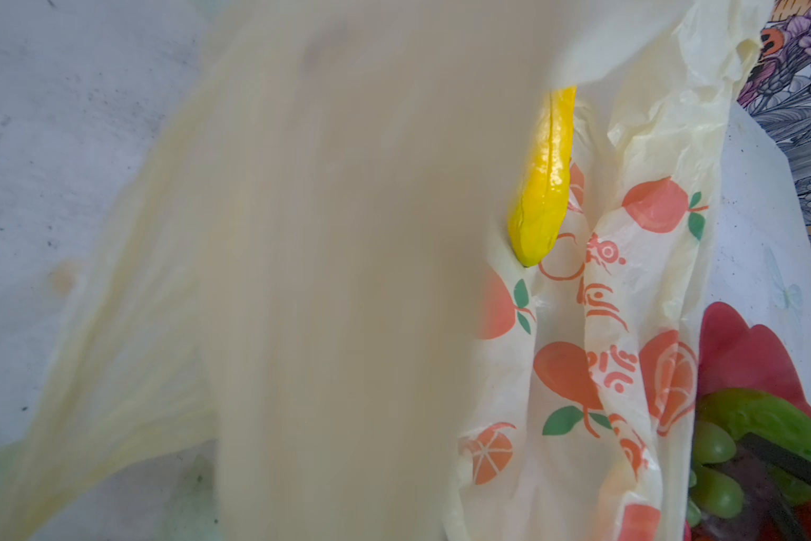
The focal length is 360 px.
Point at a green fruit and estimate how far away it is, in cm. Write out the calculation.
Pixel: (715, 448)
Opposite edges: (713, 463), (716, 424)
Size in pixels = √((716 - 713)² + (463 - 424)²) = 39 px
Real size ≈ 2.2 cm
Depth = focal length · real size / size in pixels = 360 · 2.2 / 39 = 20.3 cm
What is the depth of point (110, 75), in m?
0.14
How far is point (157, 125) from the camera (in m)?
0.14
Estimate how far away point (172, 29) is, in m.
0.15
